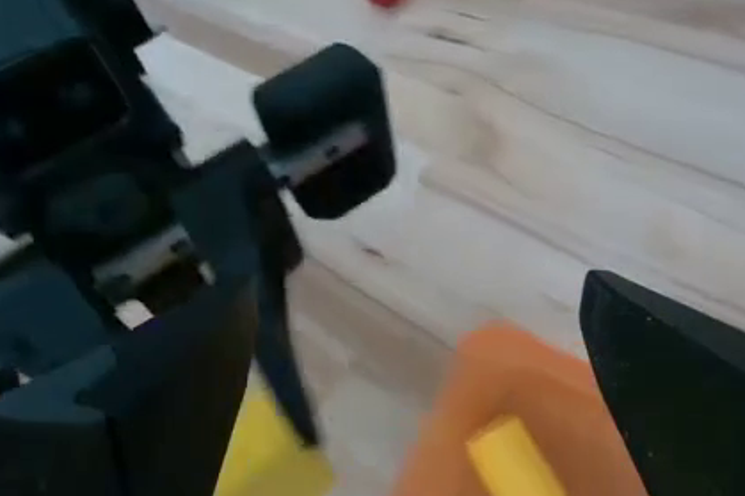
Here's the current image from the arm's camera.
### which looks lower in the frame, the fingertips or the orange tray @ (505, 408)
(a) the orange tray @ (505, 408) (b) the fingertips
a

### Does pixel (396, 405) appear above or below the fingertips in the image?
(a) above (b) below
b

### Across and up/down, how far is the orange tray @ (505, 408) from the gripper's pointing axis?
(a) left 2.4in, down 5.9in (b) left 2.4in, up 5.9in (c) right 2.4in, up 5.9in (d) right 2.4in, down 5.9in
d

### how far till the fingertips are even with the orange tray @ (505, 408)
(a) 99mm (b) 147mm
b

